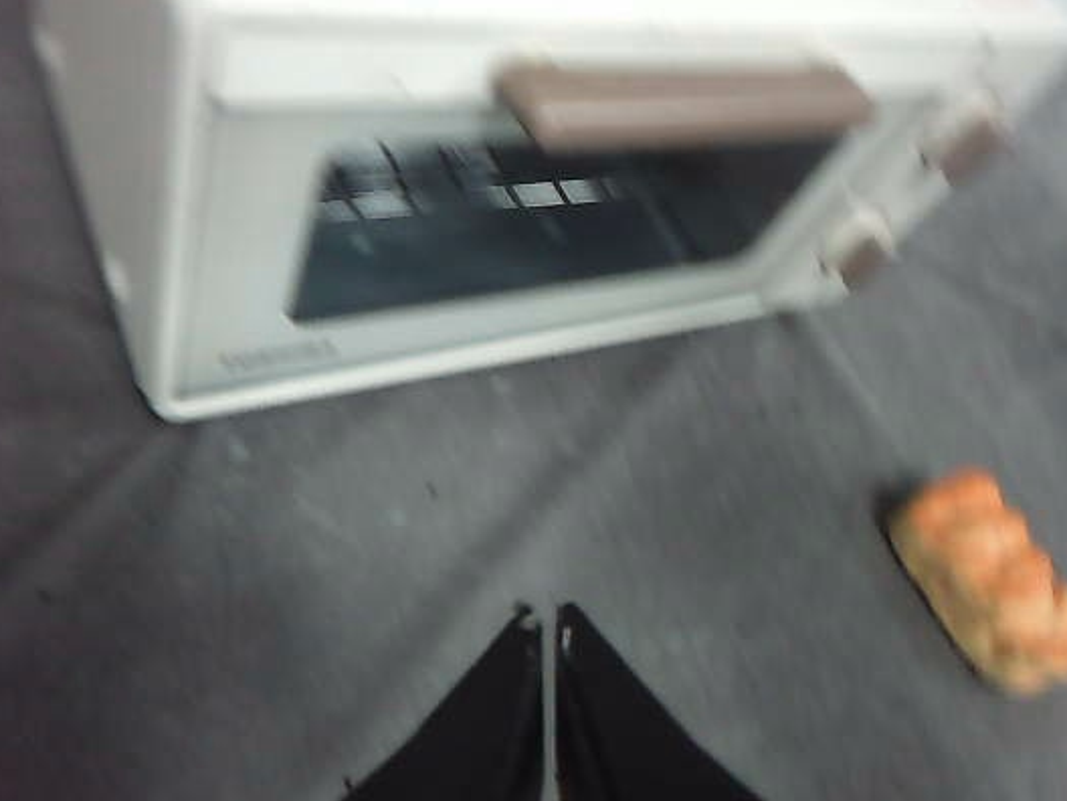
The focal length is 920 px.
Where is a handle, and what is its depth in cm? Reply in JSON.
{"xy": [568, 108], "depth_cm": 24.1}
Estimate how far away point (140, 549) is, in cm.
33.3
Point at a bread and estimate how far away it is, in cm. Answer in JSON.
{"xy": [1001, 599], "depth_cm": 41.1}
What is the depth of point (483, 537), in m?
0.39
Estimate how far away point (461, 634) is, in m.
0.36
